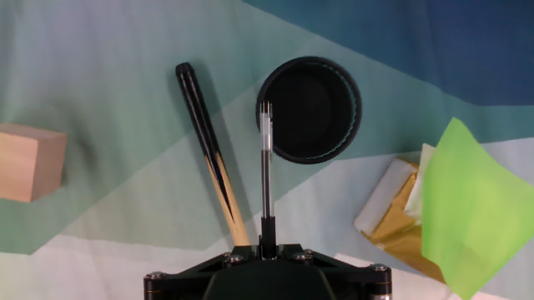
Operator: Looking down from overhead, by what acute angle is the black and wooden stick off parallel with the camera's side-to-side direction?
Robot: 73°
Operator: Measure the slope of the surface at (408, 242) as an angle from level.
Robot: 24°
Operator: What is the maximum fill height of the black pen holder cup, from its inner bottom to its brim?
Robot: 9 centimeters
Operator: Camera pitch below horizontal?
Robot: 82°
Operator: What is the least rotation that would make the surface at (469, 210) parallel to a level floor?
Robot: 22°
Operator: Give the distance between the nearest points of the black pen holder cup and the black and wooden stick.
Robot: 5 centimeters
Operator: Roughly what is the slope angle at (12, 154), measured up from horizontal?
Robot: 4°
